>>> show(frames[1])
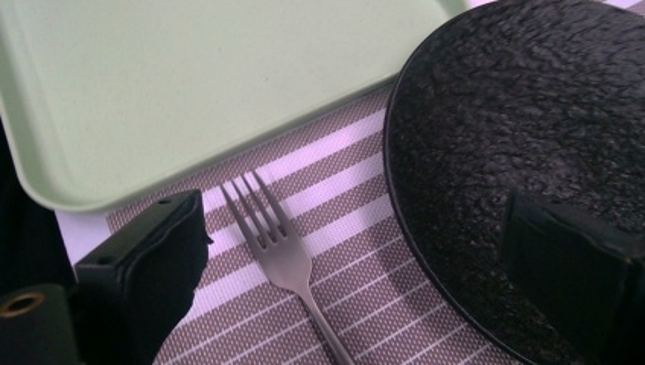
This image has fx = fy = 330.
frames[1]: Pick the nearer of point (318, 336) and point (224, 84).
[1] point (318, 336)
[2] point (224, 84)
1
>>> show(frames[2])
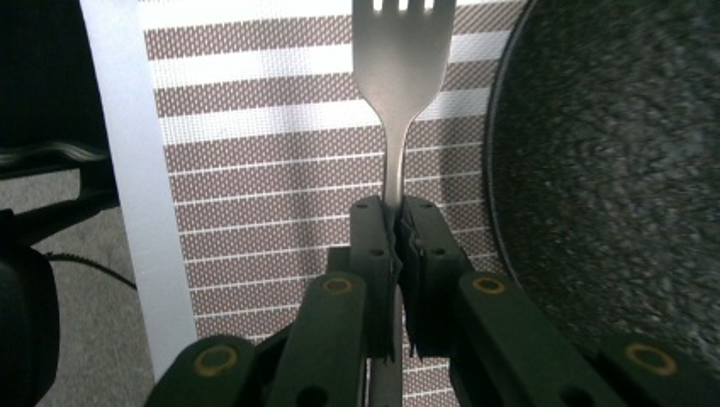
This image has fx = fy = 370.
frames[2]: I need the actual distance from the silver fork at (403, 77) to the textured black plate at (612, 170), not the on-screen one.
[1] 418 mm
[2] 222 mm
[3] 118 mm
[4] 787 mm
3
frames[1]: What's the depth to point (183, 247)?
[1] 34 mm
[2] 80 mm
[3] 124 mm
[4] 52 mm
2
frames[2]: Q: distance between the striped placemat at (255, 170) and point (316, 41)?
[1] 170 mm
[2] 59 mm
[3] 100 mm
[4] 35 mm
2
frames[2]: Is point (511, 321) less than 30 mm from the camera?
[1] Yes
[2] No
2
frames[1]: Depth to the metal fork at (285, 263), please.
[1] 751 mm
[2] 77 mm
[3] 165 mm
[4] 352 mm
3
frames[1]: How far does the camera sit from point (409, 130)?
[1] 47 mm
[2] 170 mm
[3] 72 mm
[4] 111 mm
2
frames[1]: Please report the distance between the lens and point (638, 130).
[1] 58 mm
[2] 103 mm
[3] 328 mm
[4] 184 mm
4
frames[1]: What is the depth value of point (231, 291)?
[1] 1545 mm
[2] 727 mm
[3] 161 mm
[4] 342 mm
3
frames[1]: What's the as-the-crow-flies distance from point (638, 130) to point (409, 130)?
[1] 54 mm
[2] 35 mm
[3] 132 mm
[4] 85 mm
3
